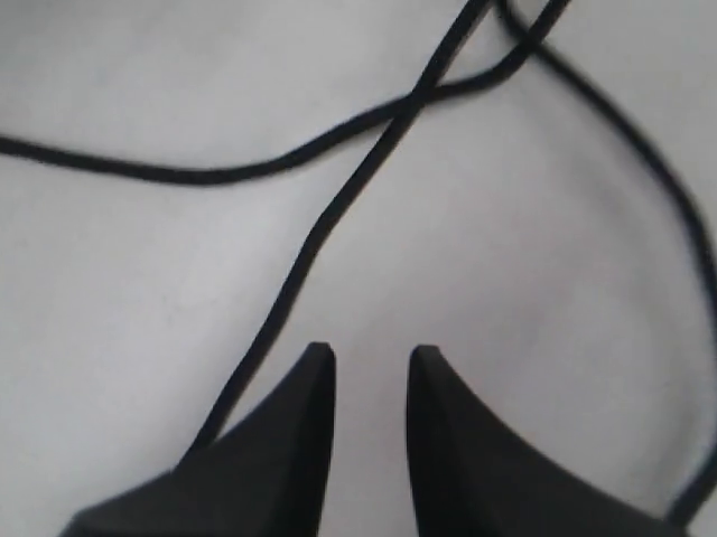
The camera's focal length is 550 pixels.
Is the surface at x=301, y=380 less than 60 mm from the camera?
Answer: no
Who's farther from the camera here, the surface at x=457, y=97 or the surface at x=529, y=498?
Answer: the surface at x=457, y=97
What's the distance between the surface at x=622, y=171 and the surface at x=257, y=473?
Answer: approximately 208 mm
For my depth test, please say which of the surface at x=257, y=473 and the surface at x=555, y=190 is the farther object.
Answer: the surface at x=555, y=190
Please report the distance between the lens and the surface at x=622, y=171.
Answer: approximately 227 mm
